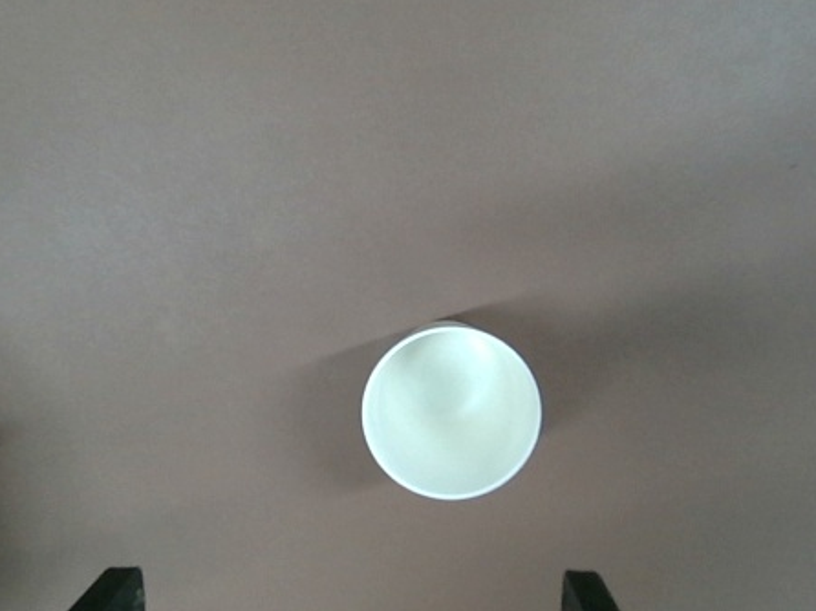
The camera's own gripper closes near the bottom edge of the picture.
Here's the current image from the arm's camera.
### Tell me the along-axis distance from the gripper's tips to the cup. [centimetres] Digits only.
22.4

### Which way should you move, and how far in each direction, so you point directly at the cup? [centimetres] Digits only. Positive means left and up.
(-3.9, +1.2)

